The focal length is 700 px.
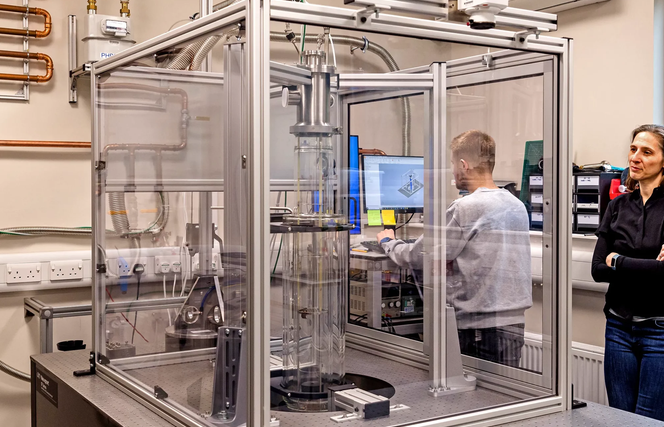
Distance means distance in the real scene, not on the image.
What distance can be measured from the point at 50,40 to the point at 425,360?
219 centimetres

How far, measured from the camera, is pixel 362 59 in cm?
144

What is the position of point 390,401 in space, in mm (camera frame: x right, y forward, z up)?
(124, 1464, -399)

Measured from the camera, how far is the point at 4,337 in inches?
113

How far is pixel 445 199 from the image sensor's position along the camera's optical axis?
5.23 ft

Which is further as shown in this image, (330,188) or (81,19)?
(81,19)

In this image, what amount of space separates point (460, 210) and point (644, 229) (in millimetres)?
1255

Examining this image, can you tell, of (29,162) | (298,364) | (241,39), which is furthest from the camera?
(29,162)

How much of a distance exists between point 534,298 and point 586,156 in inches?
74.6

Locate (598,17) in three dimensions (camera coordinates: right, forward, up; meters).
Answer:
(1.24, 3.28, 0.91)

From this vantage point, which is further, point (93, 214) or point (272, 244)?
point (93, 214)

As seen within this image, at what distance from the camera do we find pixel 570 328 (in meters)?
1.62

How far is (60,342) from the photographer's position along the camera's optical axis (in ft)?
7.87

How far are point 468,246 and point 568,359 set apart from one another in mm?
361

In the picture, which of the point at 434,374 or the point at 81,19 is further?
the point at 81,19

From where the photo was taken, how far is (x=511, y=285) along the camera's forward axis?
163 centimetres

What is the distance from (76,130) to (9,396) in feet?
3.80

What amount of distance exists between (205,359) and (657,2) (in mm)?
2646

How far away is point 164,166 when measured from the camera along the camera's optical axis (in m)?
1.58

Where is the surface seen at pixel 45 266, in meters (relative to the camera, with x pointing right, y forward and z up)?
(-1.20, 2.90, -0.22)

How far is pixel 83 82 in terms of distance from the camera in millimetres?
3008

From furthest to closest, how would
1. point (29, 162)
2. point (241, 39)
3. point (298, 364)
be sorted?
point (29, 162) → point (298, 364) → point (241, 39)

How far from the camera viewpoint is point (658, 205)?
251 cm
